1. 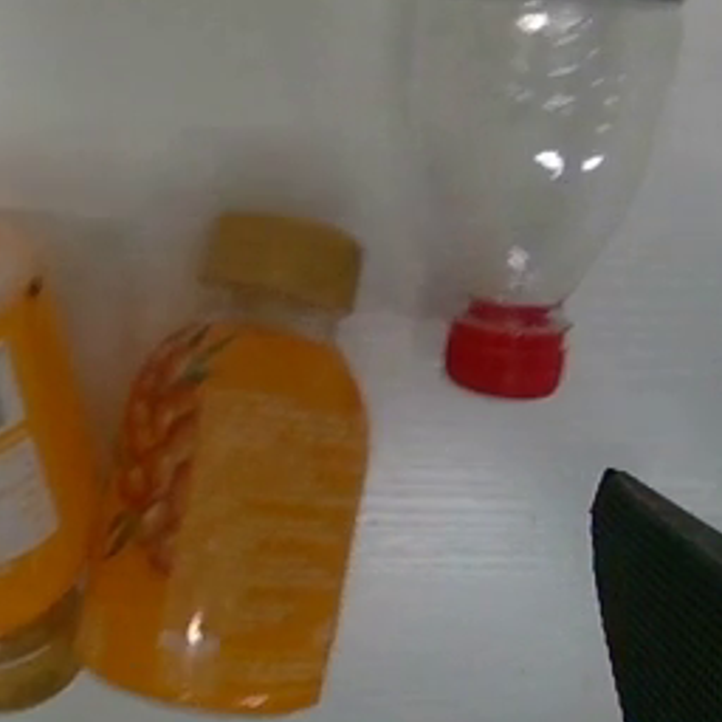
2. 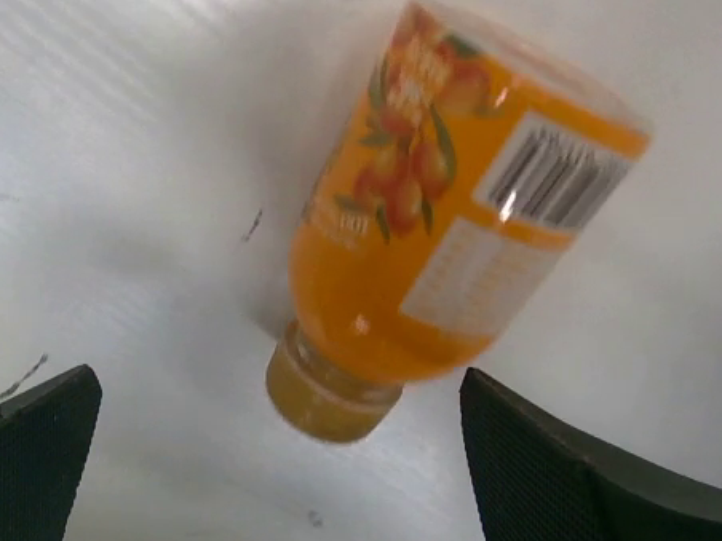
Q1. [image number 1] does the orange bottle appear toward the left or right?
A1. Left

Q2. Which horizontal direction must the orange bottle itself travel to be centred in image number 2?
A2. Left

